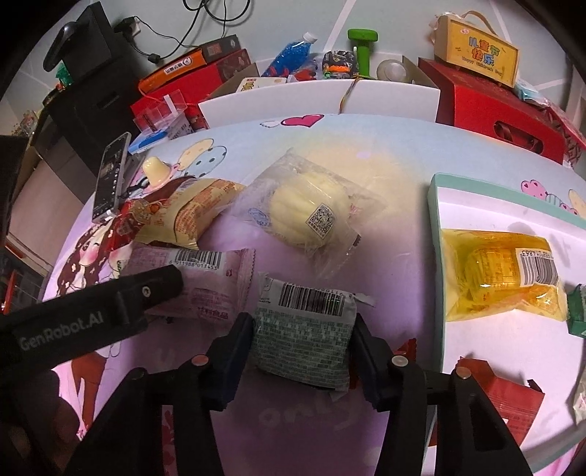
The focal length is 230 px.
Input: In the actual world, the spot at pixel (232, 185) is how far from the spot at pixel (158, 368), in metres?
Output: About 0.175 m, straight-line.
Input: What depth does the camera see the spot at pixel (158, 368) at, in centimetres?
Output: 13.9 cm from the camera.
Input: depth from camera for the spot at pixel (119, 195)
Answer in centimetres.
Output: The spot at pixel (119, 195) sits about 26.3 cm away.
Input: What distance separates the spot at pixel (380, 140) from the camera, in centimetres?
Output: About 21.8 cm.
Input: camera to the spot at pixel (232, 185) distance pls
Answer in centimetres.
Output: Around 20.0 cm.
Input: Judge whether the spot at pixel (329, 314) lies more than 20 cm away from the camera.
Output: no
